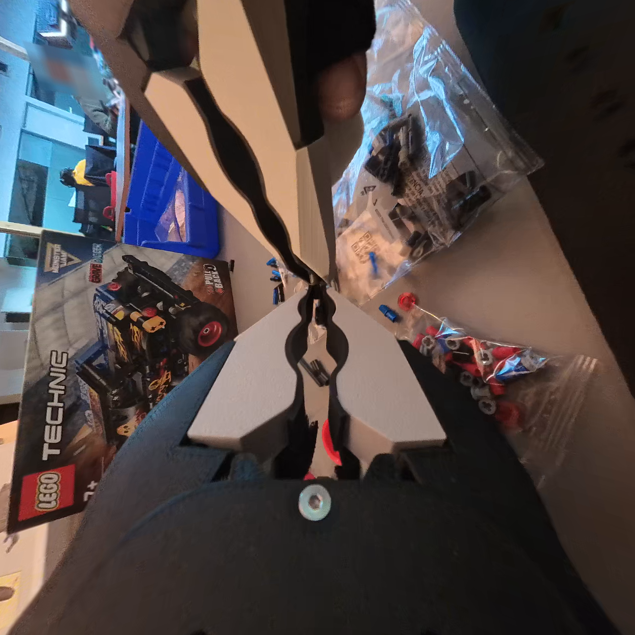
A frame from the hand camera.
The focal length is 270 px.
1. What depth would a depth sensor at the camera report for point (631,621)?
9.4 cm
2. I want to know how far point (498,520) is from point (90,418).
30.2 cm
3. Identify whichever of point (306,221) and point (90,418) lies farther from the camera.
Point (90,418)
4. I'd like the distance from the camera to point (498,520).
5.0 cm
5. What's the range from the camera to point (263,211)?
11.7 cm
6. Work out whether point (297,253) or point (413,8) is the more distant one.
Point (413,8)
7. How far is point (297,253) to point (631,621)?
18.2 cm
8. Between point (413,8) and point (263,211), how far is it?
17.3 cm
